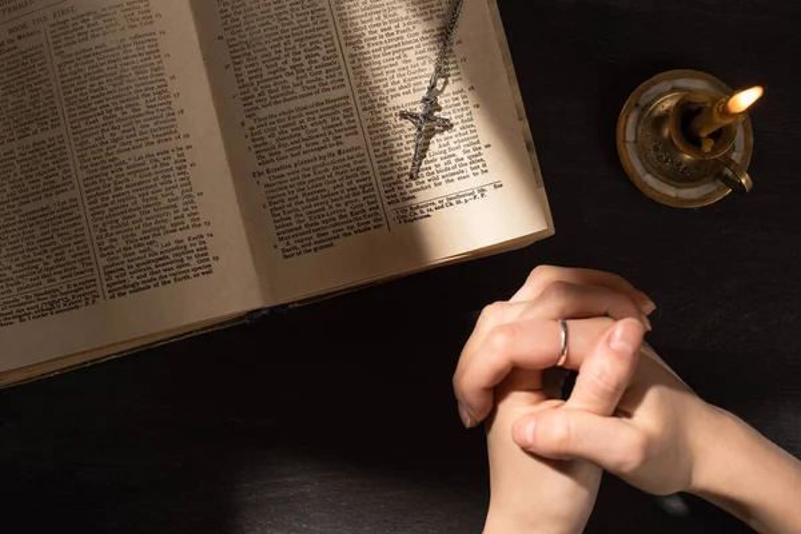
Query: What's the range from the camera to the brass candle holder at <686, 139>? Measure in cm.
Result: Around 76.4 centimeters.
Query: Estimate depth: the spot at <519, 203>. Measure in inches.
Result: It's about 29.4 inches away.
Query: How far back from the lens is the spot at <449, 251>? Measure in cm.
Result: I'd estimate 74.7 centimeters.
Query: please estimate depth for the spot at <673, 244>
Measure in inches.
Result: Its depth is about 31.2 inches.
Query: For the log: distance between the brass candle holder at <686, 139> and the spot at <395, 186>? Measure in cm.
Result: Approximately 20.9 centimeters.
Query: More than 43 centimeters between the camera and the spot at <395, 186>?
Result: yes
